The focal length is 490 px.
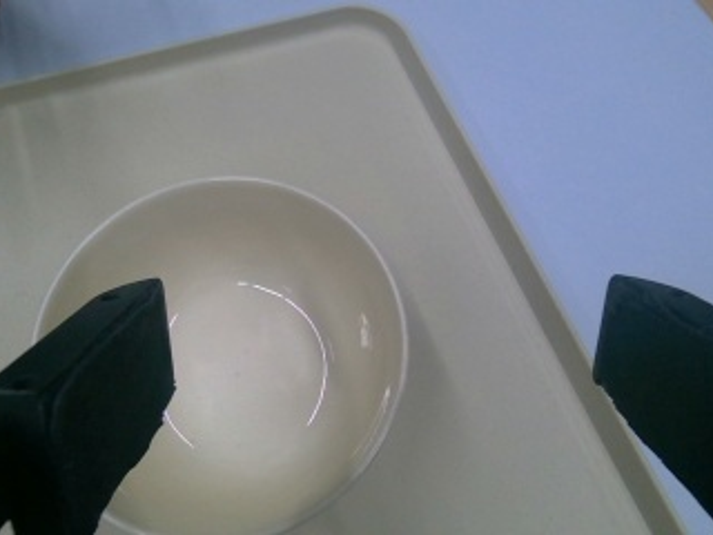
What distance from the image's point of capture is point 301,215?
0.18m

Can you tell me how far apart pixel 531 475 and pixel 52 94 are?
0.998ft

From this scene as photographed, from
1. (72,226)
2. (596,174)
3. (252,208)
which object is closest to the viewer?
(252,208)

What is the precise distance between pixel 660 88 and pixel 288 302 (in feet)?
0.85

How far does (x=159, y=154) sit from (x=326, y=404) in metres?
0.15

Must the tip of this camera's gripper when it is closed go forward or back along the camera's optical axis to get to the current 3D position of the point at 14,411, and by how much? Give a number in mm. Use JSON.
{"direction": "back", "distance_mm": 58}

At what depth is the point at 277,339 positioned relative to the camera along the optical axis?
0.719 feet

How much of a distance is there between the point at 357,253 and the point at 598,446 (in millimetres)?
137

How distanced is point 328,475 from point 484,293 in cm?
11.2

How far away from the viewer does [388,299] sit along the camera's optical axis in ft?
0.56

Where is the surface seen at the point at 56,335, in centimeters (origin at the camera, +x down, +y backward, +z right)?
(1.0, -6.8, -4.3)

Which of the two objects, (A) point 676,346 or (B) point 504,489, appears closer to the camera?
(A) point 676,346

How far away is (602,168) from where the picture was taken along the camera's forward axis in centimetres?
27.3

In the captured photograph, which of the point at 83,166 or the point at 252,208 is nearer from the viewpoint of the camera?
the point at 252,208

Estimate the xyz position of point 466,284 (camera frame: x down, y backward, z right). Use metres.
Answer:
(0.008, -0.237, 0.053)

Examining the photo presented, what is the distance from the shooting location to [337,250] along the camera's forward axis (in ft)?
0.62

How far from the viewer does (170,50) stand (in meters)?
0.27

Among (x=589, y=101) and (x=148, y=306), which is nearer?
(x=148, y=306)

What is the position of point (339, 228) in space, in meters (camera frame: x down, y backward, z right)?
(-0.014, -0.178, -0.006)

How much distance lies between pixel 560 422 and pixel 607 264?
0.285 ft

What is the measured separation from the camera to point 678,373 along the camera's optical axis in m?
0.07

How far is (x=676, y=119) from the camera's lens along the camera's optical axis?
0.29 meters

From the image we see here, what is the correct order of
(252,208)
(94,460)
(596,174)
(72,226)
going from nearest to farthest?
1. (94,460)
2. (252,208)
3. (72,226)
4. (596,174)

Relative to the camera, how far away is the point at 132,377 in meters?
0.07

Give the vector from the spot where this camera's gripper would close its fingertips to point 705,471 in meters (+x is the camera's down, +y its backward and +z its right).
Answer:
(0.023, 0.042, 0.045)

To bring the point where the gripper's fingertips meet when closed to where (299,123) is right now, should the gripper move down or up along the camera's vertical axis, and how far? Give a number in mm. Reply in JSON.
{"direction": "up", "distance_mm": 85}

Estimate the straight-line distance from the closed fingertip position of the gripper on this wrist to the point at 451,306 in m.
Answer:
0.13
